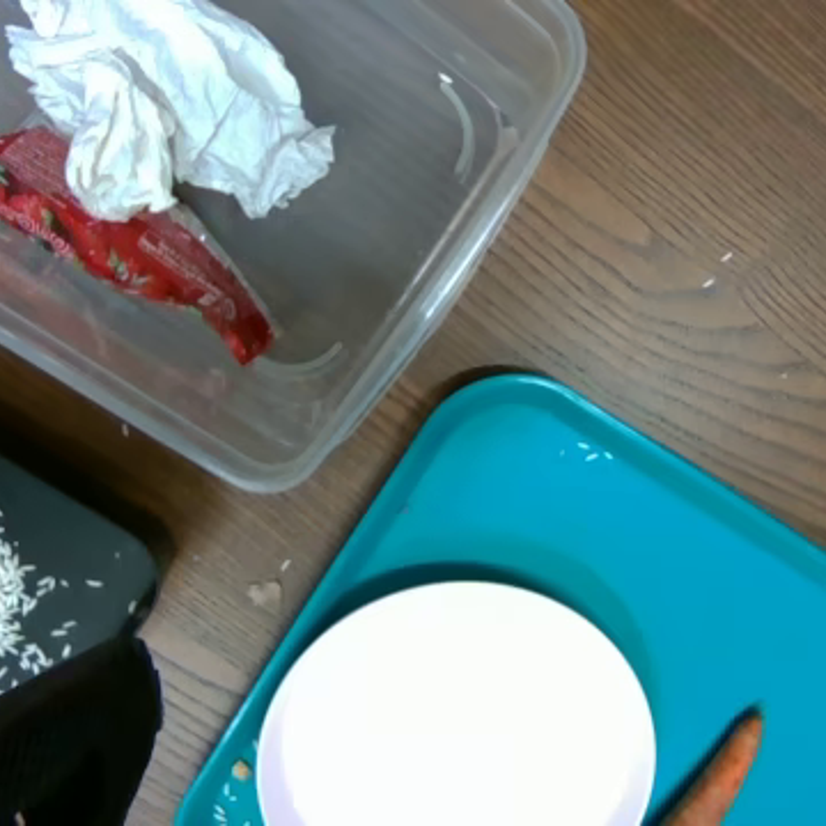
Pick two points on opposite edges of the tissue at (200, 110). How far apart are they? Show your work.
True size ≈ 9.6 cm
Opposite edges: (44, 110), (301, 110)
Size in the image = 301 - 44 = 257 px
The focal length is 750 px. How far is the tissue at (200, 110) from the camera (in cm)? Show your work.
Depth = focal length × true size / size in the image = 750 × 9.6 / 257 = 28.0 cm
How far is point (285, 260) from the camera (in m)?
0.328
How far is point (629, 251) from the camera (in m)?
0.348
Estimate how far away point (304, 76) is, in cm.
31.9
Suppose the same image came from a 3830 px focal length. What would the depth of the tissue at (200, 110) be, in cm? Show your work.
Depth = focal length × true size / size in the image = 3830 × 9.6 / 257 = 143.1 cm
